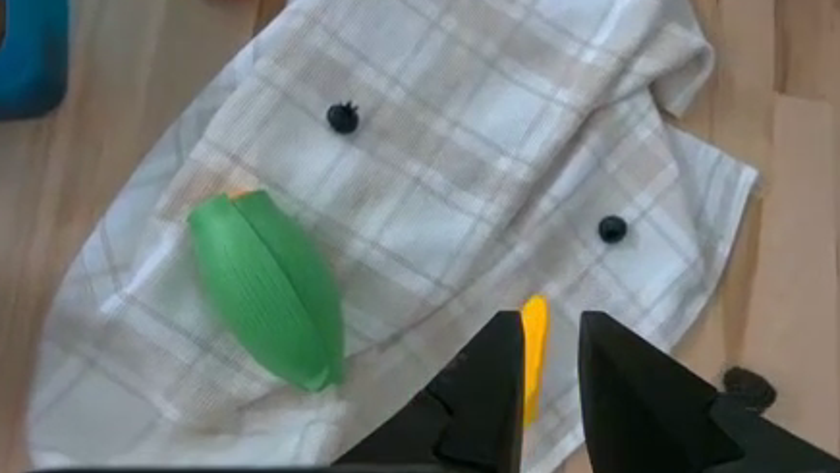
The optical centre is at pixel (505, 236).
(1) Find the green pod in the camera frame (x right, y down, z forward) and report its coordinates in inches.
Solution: [-3.7, 0.6, 9.7]
